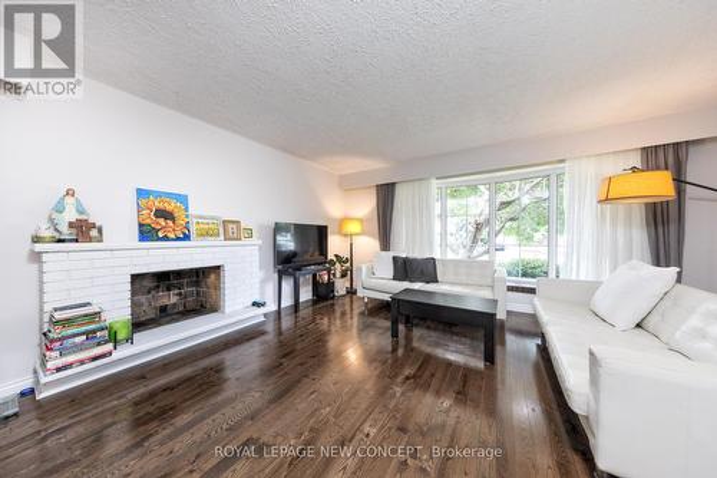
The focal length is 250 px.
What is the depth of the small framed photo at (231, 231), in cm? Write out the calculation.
Endpoints: (232, 219), (232, 241)
True size ≈ 26.2 cm
Size in the image = 241 − 219 = 22 px
Distance from the camera = focal length × true size ÷ size in the image = 250 × 26.2 ÷ 22 = 297.7 cm
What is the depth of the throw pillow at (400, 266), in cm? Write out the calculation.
Endpoints: (399, 255), (400, 281)
True size ≈ 39.5 cm
Size in the image = √((400 − 399)² + (281 − 255)²) = 26 px
Distance from the camera = focal length × true size ÷ size in the image = 250 × 39.5 ÷ 26 = 379.8 cm
